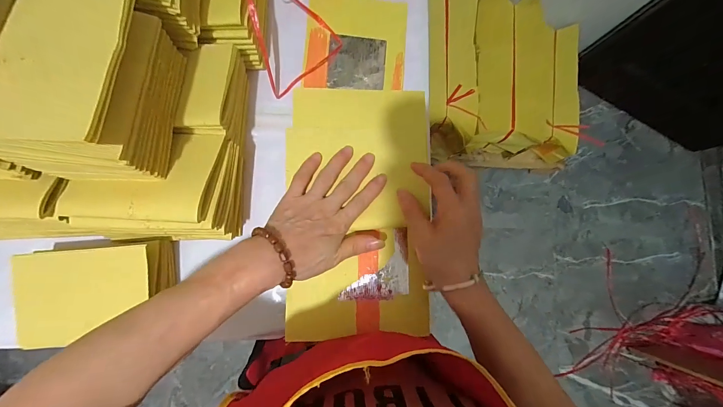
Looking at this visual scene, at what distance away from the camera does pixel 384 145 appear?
0.34 metres

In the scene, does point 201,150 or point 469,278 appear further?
point 201,150

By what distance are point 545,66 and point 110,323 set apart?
57.16 inches

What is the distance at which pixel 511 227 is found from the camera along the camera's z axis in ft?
4.69

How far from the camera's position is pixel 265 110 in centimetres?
46.6

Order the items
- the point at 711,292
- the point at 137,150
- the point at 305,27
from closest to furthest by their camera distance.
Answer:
the point at 137,150 < the point at 305,27 < the point at 711,292

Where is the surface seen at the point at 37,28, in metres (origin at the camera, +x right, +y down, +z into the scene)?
(-0.290, -0.157, 0.273)

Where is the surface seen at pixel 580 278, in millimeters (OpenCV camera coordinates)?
(1056, 361, 1468)

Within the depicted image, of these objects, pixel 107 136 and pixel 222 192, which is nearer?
pixel 107 136

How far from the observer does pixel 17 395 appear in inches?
7.87

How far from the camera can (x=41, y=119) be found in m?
0.28

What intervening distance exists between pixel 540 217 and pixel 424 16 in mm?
1059

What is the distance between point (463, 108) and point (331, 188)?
0.80 m

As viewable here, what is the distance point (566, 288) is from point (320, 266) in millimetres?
1593

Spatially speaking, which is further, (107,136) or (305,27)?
(305,27)

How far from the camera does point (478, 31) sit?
3.530 feet

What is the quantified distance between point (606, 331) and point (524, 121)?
1.09m

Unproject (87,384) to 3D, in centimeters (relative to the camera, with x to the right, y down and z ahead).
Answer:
(-17.9, 11.8, 19.9)

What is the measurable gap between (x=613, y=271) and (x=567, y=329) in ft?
1.20

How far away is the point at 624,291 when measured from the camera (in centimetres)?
146.7

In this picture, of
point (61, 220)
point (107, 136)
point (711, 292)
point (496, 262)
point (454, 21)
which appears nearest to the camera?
point (107, 136)

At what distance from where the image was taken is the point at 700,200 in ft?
5.08

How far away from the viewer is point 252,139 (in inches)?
17.88
